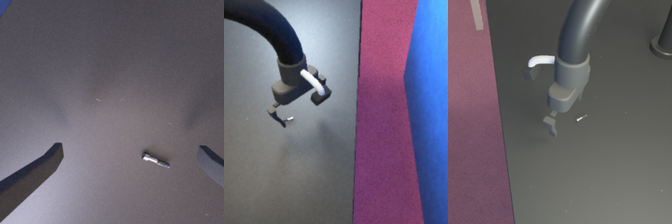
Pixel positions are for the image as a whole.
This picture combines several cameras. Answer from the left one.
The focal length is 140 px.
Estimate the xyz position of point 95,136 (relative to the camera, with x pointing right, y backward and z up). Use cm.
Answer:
(-1.7, -14.3, -2.4)

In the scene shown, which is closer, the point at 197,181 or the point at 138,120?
the point at 138,120

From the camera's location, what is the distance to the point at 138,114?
133 millimetres

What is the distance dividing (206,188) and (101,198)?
4.86 inches

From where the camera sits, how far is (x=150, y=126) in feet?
0.449

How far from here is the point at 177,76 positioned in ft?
0.390

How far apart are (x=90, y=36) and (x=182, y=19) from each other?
0.069 metres

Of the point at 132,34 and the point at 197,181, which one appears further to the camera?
the point at 197,181

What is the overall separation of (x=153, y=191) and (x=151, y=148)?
6.1 centimetres

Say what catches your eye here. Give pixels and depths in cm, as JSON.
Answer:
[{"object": "bolt", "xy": [154, 159], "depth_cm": 14.3}]

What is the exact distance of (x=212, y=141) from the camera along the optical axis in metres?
0.140

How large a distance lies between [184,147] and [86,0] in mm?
154

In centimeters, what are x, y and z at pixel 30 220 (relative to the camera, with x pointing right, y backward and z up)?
(-11.1, -19.5, -14.6)

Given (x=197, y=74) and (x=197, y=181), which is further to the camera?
(x=197, y=181)

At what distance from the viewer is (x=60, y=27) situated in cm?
11.0

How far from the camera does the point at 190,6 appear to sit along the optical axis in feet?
0.332

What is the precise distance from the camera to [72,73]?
0.122m

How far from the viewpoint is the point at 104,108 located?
0.132 meters
